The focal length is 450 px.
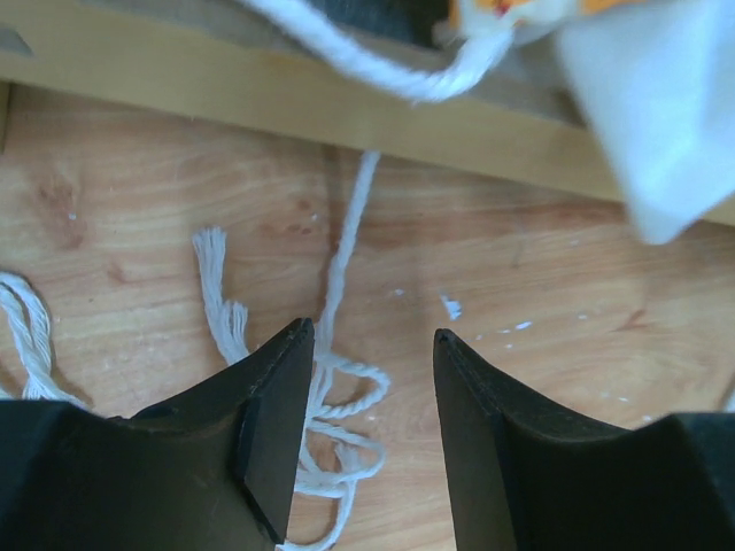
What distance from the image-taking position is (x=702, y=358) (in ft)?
0.88

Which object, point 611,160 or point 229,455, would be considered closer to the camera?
point 229,455

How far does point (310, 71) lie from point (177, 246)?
0.10 metres

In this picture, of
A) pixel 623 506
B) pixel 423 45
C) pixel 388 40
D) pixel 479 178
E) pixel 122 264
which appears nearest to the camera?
pixel 623 506

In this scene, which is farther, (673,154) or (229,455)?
(673,154)

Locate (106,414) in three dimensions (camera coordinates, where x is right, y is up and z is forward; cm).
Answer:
(-10.2, -5.2, 16.9)

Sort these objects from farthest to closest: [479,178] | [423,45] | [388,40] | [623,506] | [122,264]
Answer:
[479,178]
[122,264]
[423,45]
[388,40]
[623,506]

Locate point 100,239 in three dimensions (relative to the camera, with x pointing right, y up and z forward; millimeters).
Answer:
(-105, 15, 170)

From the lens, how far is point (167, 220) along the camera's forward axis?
0.18 metres

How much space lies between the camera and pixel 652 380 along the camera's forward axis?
10.06 inches

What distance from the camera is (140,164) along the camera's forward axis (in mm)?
175

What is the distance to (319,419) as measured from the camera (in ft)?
0.64

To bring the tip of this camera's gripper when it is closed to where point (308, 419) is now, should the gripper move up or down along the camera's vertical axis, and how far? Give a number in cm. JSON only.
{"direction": "down", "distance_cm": 4.2}

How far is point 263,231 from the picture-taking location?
189mm

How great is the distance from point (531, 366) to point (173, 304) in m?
0.17

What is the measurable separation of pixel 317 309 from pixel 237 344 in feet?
0.12

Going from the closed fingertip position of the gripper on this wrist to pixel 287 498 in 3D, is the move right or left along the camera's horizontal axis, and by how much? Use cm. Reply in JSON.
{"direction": "left", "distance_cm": 2.2}

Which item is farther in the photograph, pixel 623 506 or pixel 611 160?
pixel 611 160

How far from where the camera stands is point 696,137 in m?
0.10

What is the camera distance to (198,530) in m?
0.06

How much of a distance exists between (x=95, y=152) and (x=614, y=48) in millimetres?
175

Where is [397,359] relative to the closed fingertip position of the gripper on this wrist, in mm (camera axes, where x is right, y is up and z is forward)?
(11, -18, 58)

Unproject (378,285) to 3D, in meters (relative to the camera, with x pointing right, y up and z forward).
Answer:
(0.002, -0.003, 0.205)

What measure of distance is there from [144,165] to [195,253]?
0.04 metres

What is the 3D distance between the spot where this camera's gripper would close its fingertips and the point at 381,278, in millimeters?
59

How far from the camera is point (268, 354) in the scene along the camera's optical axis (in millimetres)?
111

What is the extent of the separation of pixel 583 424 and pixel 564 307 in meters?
0.18
